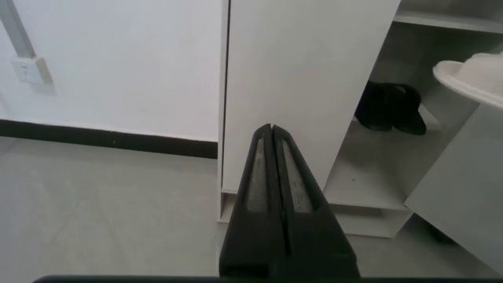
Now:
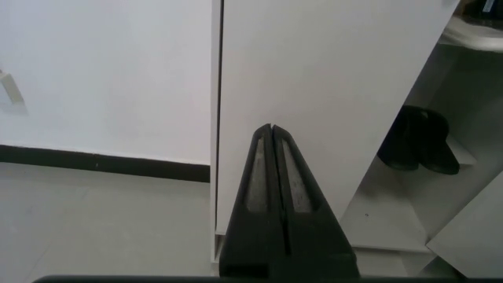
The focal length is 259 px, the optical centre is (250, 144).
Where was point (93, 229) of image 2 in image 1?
[114, 194]
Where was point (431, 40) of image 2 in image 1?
[390, 17]
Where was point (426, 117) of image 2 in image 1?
[404, 92]
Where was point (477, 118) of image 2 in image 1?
[443, 90]
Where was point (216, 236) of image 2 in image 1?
[222, 194]
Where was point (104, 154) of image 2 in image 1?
[121, 132]
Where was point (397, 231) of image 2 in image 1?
[379, 192]
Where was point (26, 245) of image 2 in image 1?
[57, 206]
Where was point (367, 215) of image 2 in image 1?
[354, 179]
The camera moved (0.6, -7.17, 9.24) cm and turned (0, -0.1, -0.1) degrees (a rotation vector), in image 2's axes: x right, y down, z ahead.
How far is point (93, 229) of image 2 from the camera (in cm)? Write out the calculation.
Match in image 1: (114, 194)
Lens distortion: small
Corrected for the turn = (114, 194) rotated by (0, 0.1, 0.1) degrees = (114, 194)
Disparity in y = 194 - 229 = -35 px
Pixels from centre = 194 - 144 = 50 px
Depth = (focal length × move down - pixels from centre × move ahead) / disparity = (259 × (-7.17) - 50 × 9.24) / (-35) = (-1857.03 - 462) / (-35) = -2319.03 / (-35) = 66.3 cm
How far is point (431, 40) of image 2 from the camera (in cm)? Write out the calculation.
Match in image 1: (390, 17)
Lens distortion: small
Corrected for the turn = (390, 17) rotated by (0, 0.1, 0.1) degrees = (391, 17)
Disparity in x = 391 - 431 = -40 px
Pixels from centre = 391 - 250 = 141 px
Depth = (focal length × move right - pixels from centre × move ahead) / disparity = (259 × 0.6 - 141 × 9.24) / (-40) = (155.4 - 1302.84) / (-40) = -1147.44 / (-40) = 28.7 cm
